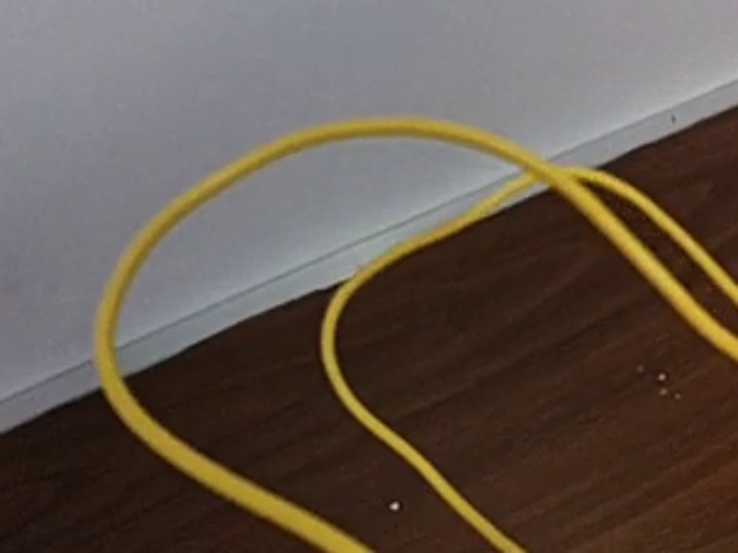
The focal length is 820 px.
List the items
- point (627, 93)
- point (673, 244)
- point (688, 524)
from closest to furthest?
point (688, 524) → point (673, 244) → point (627, 93)

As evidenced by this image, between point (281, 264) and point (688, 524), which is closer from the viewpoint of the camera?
point (688, 524)

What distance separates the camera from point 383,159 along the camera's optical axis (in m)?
0.451

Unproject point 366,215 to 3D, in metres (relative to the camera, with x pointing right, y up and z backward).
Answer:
(-0.001, 0.035, -0.470)

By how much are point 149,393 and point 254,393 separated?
0.192ft

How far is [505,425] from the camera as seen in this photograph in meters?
0.383

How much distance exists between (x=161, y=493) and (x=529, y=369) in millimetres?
192

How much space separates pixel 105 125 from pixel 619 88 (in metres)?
0.314

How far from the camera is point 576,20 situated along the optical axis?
0.440 metres

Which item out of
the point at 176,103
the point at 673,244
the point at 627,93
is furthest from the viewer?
the point at 627,93

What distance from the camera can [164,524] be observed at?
377mm

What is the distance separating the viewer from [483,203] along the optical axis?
1.572 feet

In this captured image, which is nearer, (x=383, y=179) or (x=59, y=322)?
(x=59, y=322)

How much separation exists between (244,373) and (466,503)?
13.6 centimetres

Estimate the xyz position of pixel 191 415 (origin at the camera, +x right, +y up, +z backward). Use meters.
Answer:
(-0.092, -0.071, -0.414)

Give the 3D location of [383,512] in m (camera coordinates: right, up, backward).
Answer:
(0.004, -0.107, -0.364)

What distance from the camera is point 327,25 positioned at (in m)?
0.381

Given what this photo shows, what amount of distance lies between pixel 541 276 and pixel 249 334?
0.161 meters

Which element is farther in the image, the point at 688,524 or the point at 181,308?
the point at 181,308

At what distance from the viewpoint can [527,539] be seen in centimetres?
34.4

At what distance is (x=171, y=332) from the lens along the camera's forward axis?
45.2 centimetres

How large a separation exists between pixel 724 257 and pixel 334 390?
0.224 m

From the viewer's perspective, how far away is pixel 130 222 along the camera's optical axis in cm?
40.9
